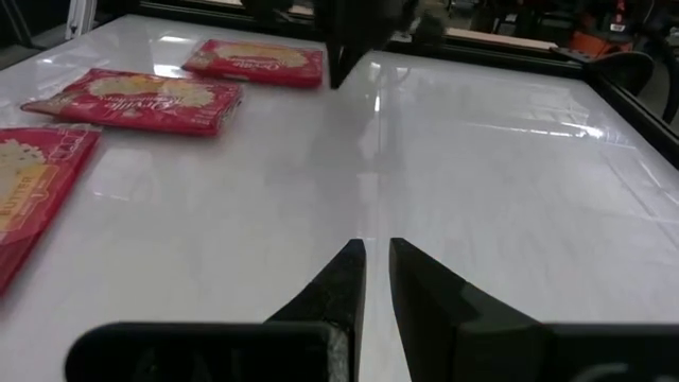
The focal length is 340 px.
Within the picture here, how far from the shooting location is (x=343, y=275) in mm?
77

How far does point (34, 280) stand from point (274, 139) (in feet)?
0.651

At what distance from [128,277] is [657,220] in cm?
41.6

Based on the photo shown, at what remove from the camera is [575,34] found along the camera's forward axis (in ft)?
7.865

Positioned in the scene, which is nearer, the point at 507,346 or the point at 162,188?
the point at 507,346

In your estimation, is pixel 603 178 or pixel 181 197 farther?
pixel 603 178

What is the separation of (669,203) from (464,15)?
3.438m

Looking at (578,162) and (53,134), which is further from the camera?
(578,162)

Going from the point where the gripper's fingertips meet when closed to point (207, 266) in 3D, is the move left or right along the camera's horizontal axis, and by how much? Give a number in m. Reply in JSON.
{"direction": "left", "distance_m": 0.095}

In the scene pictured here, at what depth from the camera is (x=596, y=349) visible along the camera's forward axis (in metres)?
0.034

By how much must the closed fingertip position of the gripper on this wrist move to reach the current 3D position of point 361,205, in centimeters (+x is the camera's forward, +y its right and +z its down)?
(16.3, 0.6, -0.9)

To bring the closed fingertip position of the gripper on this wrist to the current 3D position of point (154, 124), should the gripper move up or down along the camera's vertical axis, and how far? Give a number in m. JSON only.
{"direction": "up", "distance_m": 0.077}

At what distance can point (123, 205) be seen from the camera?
0.244m

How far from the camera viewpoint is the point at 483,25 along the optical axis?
2.541m

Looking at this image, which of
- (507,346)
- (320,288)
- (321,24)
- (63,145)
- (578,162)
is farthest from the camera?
(578,162)

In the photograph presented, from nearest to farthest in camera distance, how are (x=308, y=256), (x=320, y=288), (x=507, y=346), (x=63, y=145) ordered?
(x=507, y=346) → (x=320, y=288) → (x=308, y=256) → (x=63, y=145)

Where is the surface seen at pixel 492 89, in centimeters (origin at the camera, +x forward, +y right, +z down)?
(46.3, 20.7, -14.0)

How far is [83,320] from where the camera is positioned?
0.183 m

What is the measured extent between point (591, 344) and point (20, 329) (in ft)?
0.803

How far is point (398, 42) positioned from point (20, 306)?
1.673 ft

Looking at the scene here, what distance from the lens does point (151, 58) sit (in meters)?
0.415

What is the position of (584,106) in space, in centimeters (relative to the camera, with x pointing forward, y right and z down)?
(45.2, 32.5, -11.5)

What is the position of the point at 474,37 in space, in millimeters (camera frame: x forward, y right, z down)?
(567, 223, -259)

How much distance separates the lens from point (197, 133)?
11.82 inches

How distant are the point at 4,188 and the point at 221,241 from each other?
0.484ft

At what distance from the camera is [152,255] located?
0.217 meters

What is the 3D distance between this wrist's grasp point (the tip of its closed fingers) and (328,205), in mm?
160
